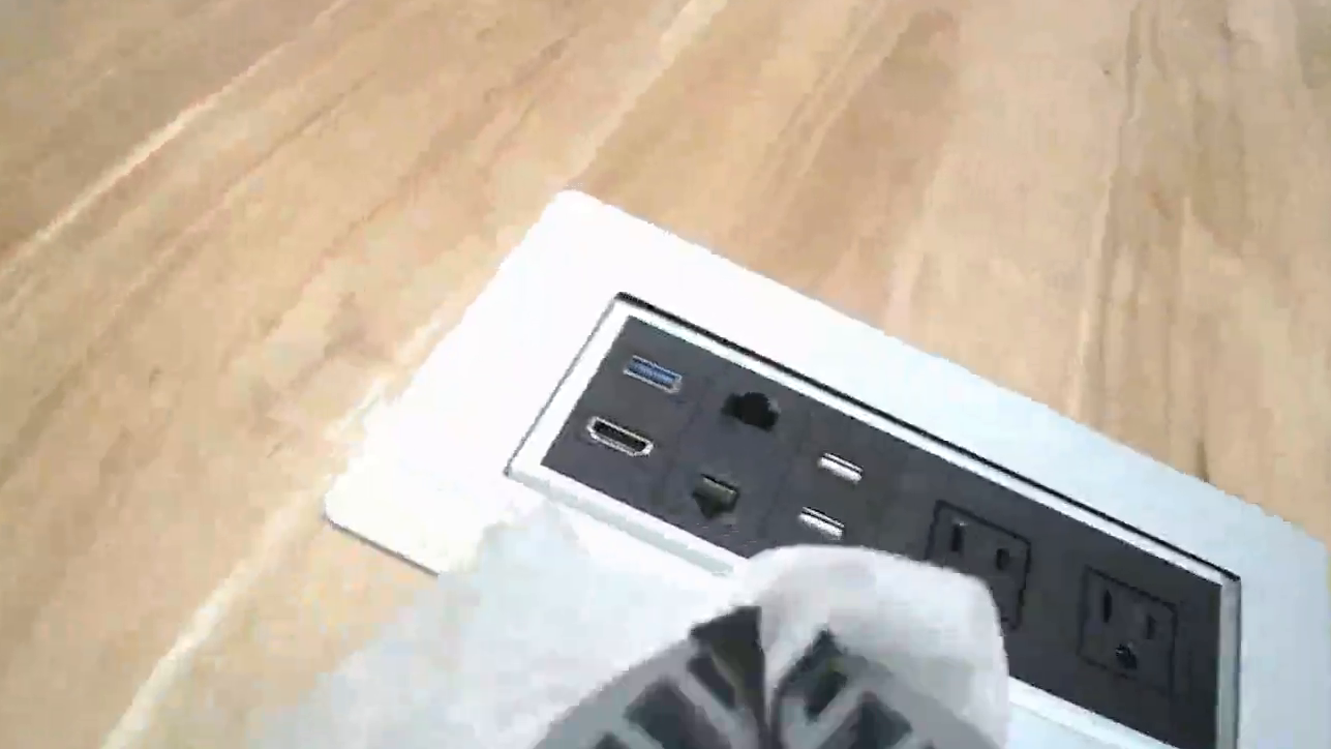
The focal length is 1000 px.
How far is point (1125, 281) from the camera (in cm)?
33.6
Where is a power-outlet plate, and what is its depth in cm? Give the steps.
Pixel: (718, 444)
Edge pixels: (581, 377), (1235, 688)
Span in the image = sqrt((1235 - 581)^2 + (688 - 377)^2) = 724 px
Physical span: about 18.4 cm
Distance from the camera = focal length * physical span / span in the image = 1000 * 18.4 / 724 = 25.4 cm
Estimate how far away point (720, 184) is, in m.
0.308
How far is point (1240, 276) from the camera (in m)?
0.360
